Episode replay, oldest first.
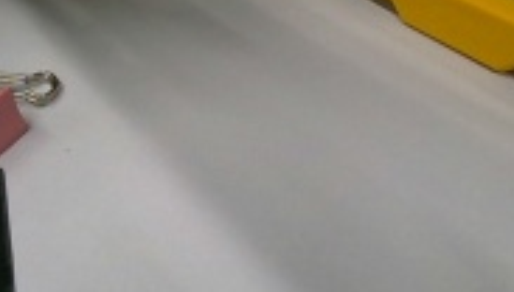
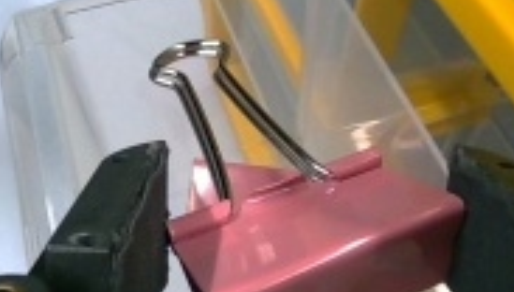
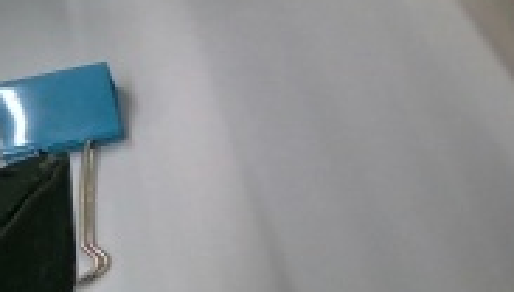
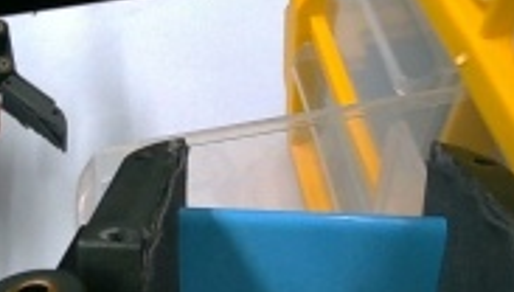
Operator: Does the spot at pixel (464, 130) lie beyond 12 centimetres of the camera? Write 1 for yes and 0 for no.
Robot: 1
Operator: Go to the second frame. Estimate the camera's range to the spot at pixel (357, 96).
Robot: 15.3 centimetres
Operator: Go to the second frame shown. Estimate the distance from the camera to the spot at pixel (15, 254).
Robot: 31.4 centimetres
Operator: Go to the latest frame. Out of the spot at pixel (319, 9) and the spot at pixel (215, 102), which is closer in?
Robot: the spot at pixel (319, 9)
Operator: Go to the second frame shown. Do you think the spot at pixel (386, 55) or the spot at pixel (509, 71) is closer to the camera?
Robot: the spot at pixel (509, 71)
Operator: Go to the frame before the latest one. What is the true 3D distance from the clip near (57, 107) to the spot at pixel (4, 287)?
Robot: 14.3 centimetres
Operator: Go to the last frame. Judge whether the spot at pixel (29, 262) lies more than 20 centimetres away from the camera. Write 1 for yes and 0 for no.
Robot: 1
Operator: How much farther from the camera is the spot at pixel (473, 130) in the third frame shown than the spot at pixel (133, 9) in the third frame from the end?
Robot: 6.5 centimetres
